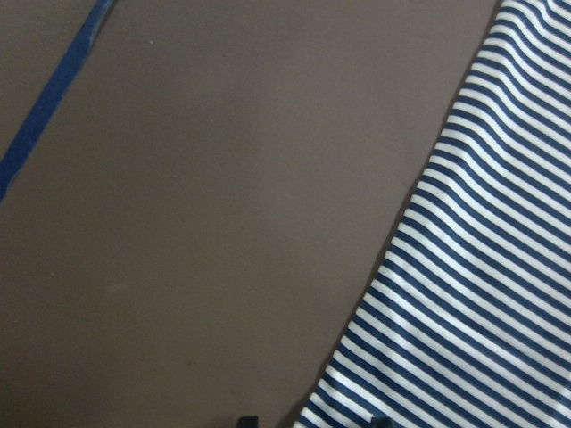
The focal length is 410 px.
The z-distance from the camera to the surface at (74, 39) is 18.7 cm.
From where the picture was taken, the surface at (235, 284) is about 17.1 cm away.
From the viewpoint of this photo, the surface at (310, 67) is 18.1 cm away.
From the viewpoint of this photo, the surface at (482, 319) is 16.6 cm away.
